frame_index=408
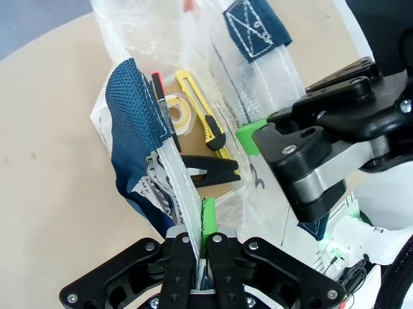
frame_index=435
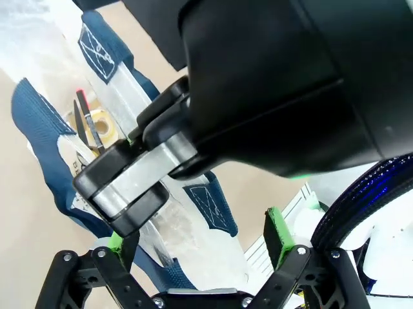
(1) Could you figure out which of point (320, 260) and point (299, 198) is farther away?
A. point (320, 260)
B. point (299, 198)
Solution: B.
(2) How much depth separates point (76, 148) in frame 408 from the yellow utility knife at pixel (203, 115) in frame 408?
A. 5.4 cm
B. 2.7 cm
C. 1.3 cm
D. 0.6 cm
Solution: A.
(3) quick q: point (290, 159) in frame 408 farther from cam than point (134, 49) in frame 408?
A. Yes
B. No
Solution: B.
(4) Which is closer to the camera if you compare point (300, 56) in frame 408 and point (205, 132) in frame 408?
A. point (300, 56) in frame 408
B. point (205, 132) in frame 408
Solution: B.
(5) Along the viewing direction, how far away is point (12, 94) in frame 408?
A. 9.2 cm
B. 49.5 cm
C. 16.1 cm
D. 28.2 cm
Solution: D.
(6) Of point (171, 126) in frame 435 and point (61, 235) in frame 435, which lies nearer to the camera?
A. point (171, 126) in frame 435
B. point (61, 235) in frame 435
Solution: A.
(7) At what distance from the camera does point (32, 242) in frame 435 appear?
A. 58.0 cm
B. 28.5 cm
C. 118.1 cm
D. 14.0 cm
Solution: B.
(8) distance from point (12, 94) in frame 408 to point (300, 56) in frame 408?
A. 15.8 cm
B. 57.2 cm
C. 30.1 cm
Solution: B.
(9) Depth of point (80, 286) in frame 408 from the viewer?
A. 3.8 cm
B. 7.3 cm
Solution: B.
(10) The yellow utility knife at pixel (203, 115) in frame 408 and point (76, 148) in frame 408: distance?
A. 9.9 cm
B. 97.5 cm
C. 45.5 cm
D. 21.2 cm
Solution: D.
